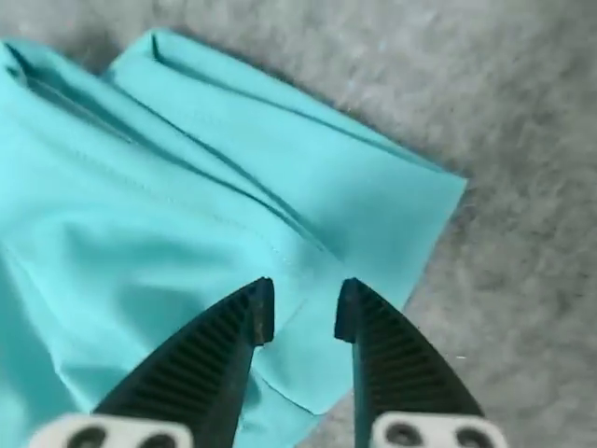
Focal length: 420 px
Input: Which is at a greater distance from the camera, the surface at x=552, y=277 or the surface at x=51, y=32? Answer in a sentence.
Output: I'd go with the surface at x=552, y=277.
Input: Please report the distance between the lens and the surface at x=55, y=99. Tell me briefly.
Output: Maybe 0.124 m.
Input: What distance is the surface at x=349, y=167 from the camera at? Answer in a sentence.
Output: It's 0.134 m away.
Input: i need the depth for the surface at x=513, y=173
Tell me briefly.
Output: 0.143 m from the camera.
Input: Give me the range from the camera to the surface at x=239, y=301. Answer in a sentence.
Output: I'd estimate 0.115 m.
Input: What's the camera depth reading for the surface at x=222, y=392? Answer in a sentence.
Output: It's about 0.087 m away.
